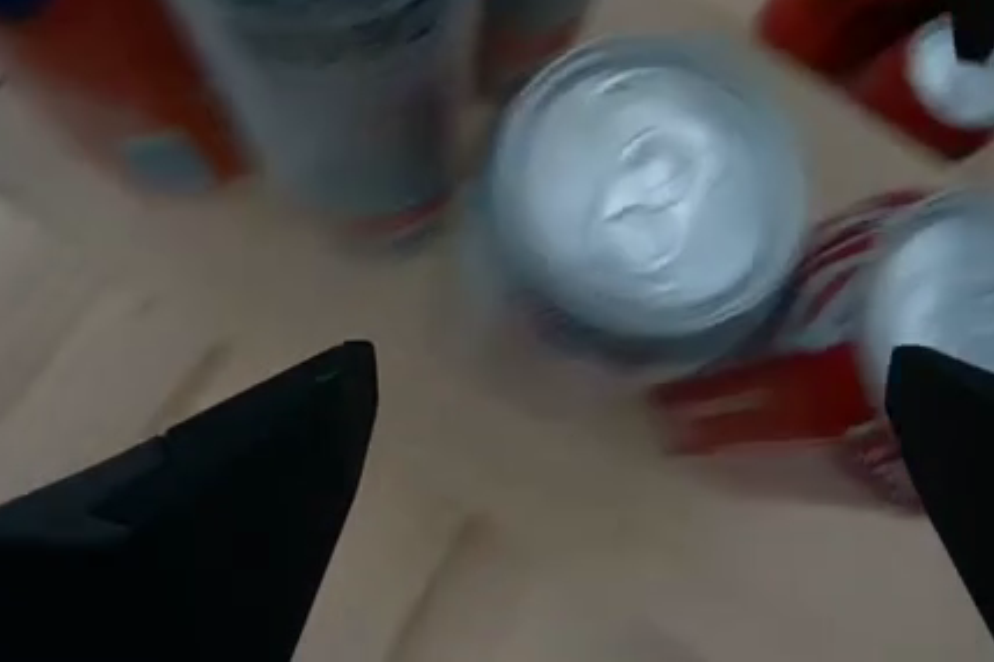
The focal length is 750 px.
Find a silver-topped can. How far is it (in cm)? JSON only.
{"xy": [642, 196], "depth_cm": 12.8}
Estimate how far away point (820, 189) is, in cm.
27.2
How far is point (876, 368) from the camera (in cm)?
12.9
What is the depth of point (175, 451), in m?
0.070
